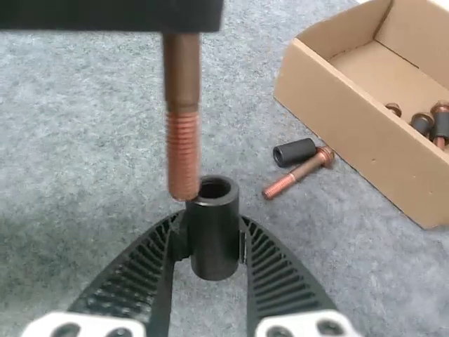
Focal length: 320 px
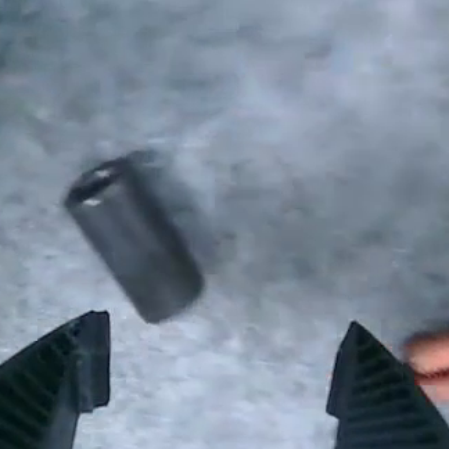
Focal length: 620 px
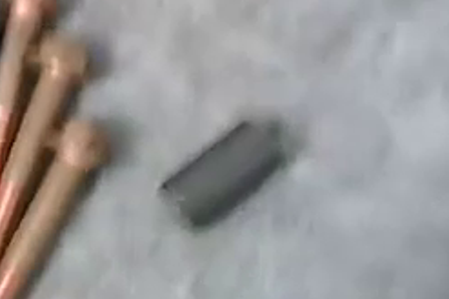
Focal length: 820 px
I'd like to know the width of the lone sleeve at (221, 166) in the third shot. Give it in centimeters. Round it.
2 centimeters.

